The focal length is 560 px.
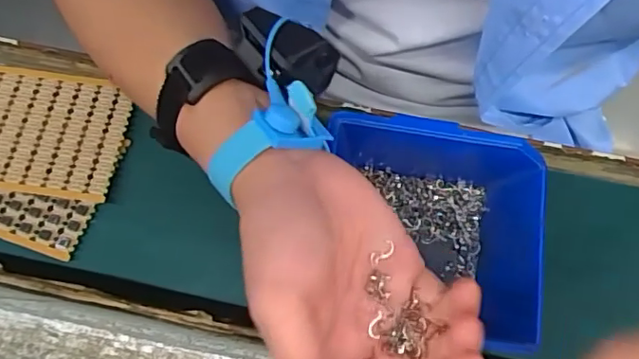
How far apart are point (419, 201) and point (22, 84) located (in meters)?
0.291

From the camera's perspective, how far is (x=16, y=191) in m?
0.382

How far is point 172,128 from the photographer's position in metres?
0.304

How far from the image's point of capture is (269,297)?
0.226 m

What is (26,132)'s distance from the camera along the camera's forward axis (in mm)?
393

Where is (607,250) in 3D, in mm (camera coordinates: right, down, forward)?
(200, 49, 376)

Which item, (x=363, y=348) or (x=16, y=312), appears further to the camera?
(x=16, y=312)

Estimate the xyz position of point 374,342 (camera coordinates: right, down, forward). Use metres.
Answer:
(0.026, 0.076, 0.263)

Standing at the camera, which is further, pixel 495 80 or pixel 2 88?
pixel 2 88

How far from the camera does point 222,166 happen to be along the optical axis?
0.902 feet

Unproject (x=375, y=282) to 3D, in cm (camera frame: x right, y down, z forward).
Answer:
(2.7, 4.8, 26.4)

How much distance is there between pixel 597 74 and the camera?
1.391 ft

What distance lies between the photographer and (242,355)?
29.0 centimetres

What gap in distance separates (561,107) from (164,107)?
0.974 feet

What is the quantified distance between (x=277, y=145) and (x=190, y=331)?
109 millimetres

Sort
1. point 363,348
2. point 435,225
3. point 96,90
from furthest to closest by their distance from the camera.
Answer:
point 96,90 > point 435,225 > point 363,348

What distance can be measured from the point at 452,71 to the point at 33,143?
0.297 meters

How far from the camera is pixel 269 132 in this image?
265mm

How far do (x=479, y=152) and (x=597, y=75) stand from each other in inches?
5.99

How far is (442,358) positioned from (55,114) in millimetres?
308

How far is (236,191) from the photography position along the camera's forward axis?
0.865 feet

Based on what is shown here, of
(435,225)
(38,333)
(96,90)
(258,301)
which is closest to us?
(258,301)

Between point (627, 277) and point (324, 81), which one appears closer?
point (324, 81)
